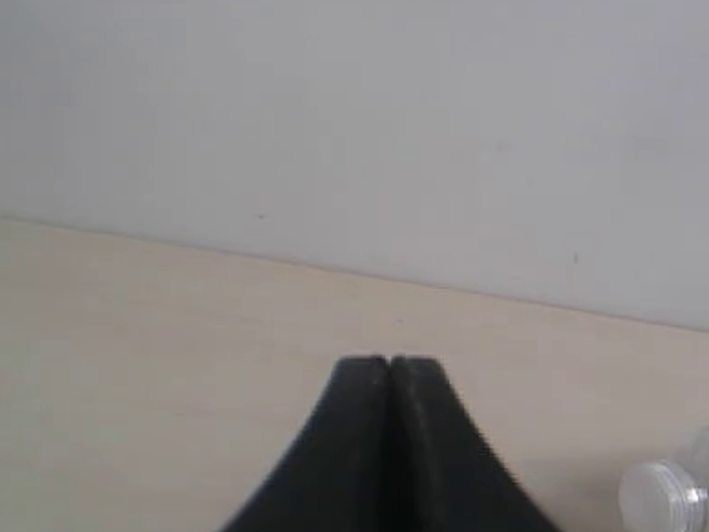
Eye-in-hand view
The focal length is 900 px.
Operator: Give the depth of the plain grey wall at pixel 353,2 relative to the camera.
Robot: roughly 62.8 cm
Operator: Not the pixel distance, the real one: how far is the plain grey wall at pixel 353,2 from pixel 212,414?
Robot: roughly 30.0 cm
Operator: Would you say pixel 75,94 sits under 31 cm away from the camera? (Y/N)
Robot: N
